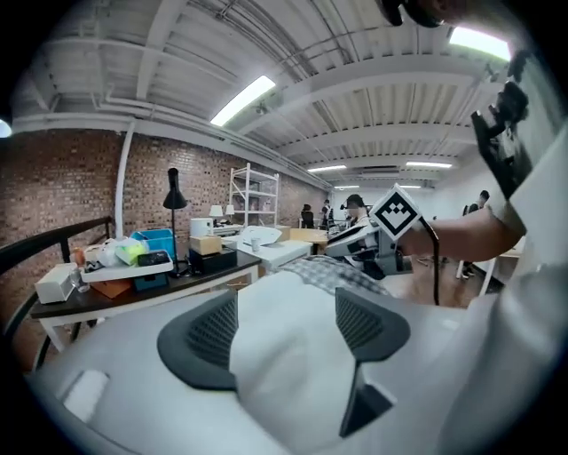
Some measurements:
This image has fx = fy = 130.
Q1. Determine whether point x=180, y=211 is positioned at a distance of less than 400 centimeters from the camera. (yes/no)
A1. Yes

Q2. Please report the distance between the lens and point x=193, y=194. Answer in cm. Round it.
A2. 229 centimeters, roughly.

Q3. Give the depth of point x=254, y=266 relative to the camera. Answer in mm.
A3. The camera is 808 millimeters from point x=254, y=266.

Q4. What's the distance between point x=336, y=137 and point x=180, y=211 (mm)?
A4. Roughly 3728 millimeters.

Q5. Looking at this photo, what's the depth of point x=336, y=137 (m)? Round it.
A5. Estimated at 2.78 meters.

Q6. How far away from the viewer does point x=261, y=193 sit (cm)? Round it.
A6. 292 centimeters, roughly.

